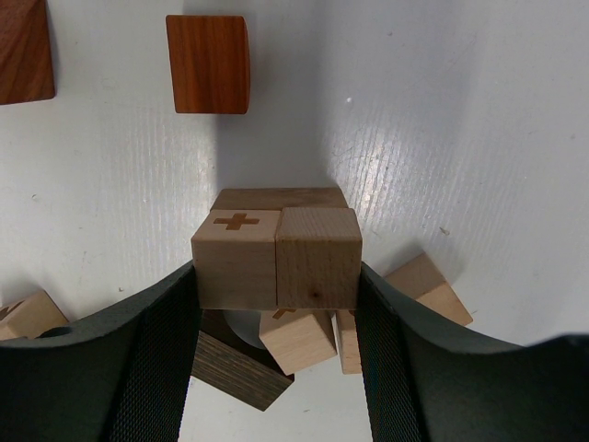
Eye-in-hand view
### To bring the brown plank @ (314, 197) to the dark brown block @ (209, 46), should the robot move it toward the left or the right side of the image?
left

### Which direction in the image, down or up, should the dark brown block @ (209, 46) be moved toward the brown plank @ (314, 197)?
down

